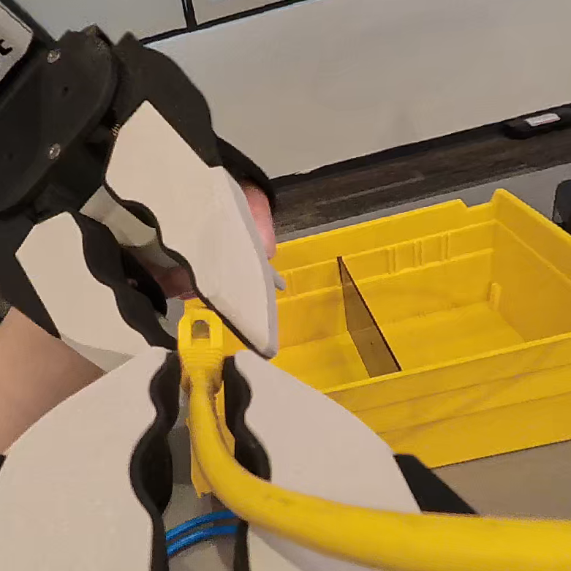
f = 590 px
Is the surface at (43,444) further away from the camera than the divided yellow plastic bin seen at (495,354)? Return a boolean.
False
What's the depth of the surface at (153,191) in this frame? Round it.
0.18 meters.
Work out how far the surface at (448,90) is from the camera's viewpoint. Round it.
3.05 meters.
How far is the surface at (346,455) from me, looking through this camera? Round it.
0.09 meters.
